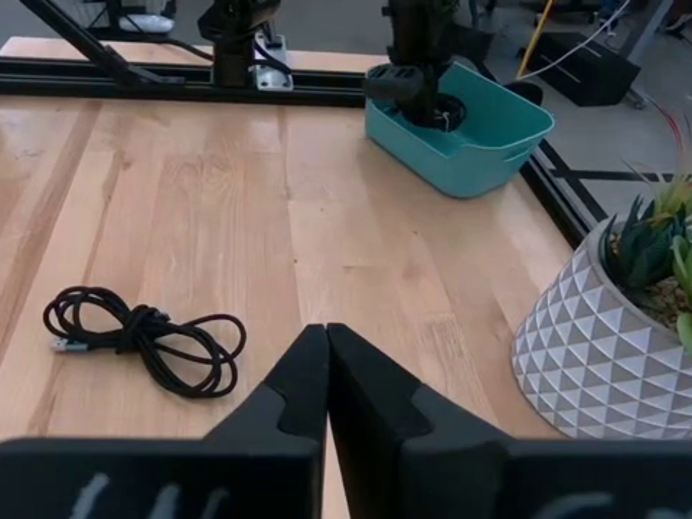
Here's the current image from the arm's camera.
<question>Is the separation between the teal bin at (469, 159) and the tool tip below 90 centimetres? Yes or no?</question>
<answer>Yes</answer>
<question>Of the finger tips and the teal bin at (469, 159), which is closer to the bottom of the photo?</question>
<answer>The finger tips</answer>
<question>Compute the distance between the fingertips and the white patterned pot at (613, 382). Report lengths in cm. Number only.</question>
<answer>27.1</answer>
